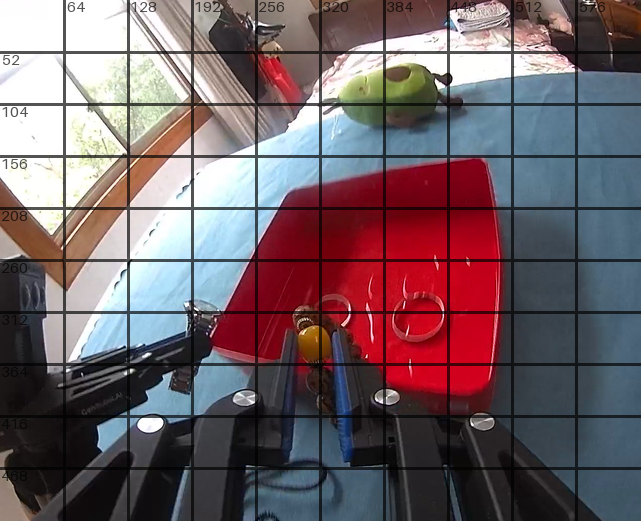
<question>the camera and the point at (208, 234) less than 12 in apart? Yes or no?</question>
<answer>No</answer>
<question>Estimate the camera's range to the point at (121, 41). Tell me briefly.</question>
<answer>It's roughly 52.6 in from the lens.</answer>
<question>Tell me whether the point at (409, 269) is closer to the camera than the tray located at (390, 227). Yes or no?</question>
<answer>Yes</answer>
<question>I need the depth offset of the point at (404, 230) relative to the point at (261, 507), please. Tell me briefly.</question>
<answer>The gap is 5.4 in.</answer>
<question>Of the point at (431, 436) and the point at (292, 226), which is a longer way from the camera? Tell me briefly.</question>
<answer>I'd go with the point at (292, 226).</answer>
